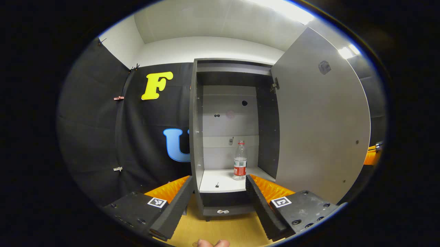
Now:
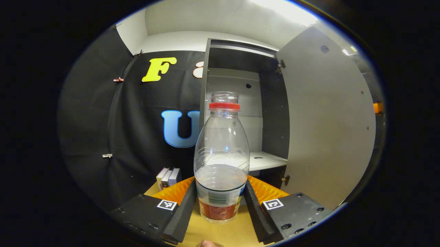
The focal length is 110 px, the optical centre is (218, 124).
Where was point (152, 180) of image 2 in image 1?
hidden
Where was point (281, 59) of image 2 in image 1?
[275, 77]
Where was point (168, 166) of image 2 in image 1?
[173, 177]
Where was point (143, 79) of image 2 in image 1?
[142, 97]
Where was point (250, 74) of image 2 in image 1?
[246, 89]
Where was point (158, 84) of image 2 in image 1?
[157, 101]
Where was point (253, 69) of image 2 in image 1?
[250, 84]
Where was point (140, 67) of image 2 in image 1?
[138, 83]
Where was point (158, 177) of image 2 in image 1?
hidden
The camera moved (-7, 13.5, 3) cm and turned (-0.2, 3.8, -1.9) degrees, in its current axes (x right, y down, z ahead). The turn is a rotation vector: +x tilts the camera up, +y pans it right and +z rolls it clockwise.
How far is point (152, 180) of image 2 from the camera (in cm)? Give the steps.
Same point in image 1: hidden, so can't triangulate
Depth ~ 67.6 cm
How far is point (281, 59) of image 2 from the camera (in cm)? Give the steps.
Same point in image 1: (275, 77)
Lens distortion: too large to triangulate
Depth ~ 39.0 cm
